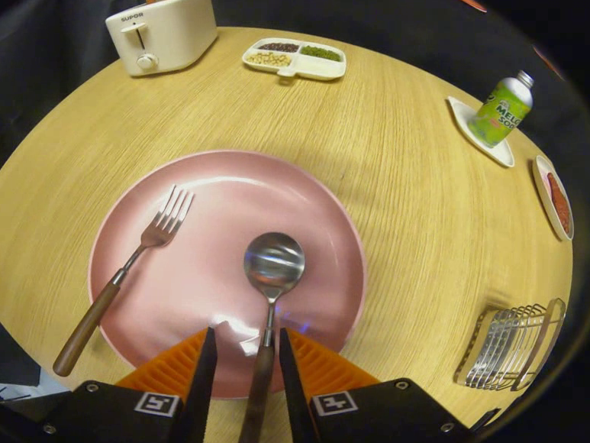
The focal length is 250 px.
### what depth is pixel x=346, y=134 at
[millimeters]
258 mm

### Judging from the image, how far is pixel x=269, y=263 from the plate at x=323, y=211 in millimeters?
66 mm

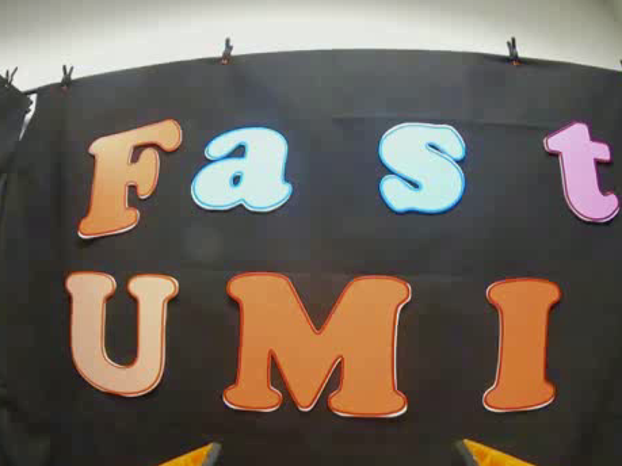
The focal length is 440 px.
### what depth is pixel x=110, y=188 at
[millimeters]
968 mm

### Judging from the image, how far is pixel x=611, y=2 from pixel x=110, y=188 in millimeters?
2354 mm

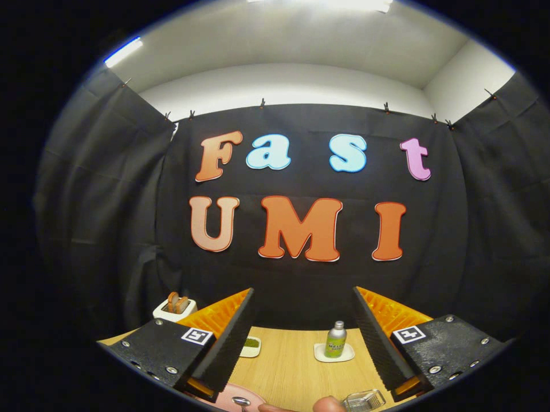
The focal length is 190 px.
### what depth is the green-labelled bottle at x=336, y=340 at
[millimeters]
386 mm

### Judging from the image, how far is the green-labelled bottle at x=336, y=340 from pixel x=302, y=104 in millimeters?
1202 mm

